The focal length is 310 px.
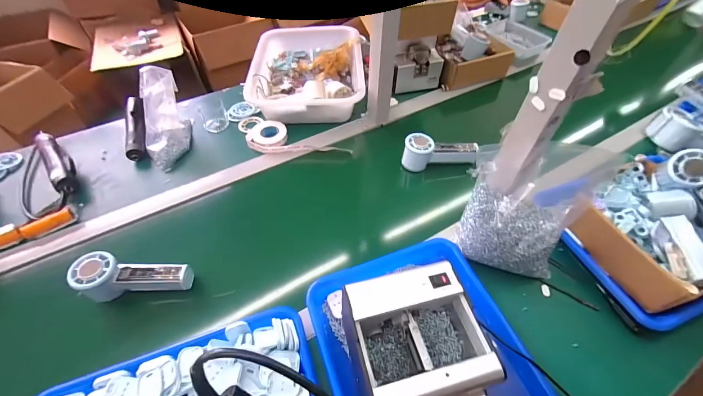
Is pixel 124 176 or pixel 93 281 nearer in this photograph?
pixel 93 281

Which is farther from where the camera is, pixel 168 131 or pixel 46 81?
pixel 46 81

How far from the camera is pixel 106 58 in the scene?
1.65m

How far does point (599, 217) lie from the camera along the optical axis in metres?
0.48

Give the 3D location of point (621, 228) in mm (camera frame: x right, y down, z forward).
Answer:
(402, 45, 468)

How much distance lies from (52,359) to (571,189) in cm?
142.9

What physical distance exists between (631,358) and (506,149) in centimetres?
33.5

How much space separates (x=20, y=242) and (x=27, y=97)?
131.8 centimetres

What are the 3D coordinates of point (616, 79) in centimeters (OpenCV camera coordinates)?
(139.3, -62.3, 165.2)

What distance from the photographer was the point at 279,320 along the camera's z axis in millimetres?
427

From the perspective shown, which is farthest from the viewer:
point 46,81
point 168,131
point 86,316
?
point 46,81

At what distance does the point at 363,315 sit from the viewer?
31.8 centimetres

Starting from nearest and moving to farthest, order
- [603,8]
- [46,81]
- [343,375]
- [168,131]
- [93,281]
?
[603,8], [343,375], [93,281], [168,131], [46,81]

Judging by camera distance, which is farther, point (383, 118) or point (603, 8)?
point (383, 118)

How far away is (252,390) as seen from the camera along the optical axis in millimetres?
380

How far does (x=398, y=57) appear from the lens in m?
0.77

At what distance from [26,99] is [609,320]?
6.998 feet

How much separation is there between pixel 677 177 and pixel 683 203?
0.04 meters

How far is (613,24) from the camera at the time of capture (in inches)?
11.29

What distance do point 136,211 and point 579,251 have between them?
77.5 cm

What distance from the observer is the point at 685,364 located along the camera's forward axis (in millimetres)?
425

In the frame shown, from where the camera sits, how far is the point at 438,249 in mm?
497

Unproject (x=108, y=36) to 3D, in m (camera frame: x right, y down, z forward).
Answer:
(-1.355, -0.898, 1.748)
